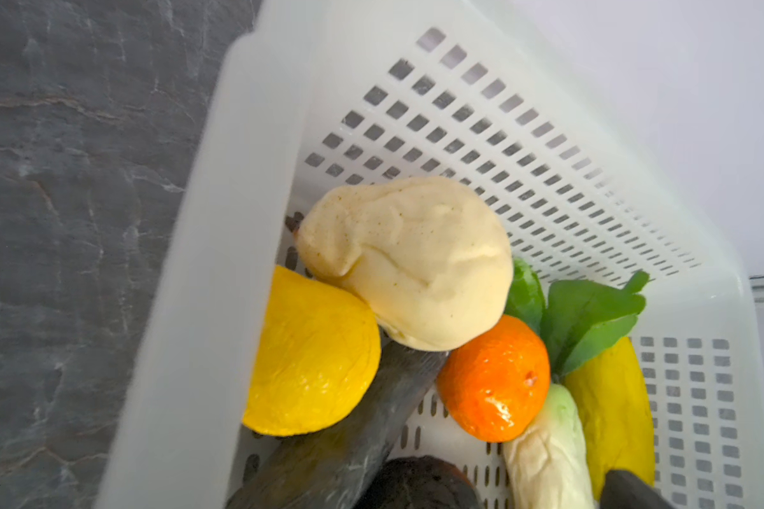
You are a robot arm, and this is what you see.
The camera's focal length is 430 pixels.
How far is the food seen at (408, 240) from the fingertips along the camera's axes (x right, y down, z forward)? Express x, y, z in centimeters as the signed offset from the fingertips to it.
(1.0, -5.5, 5.3)
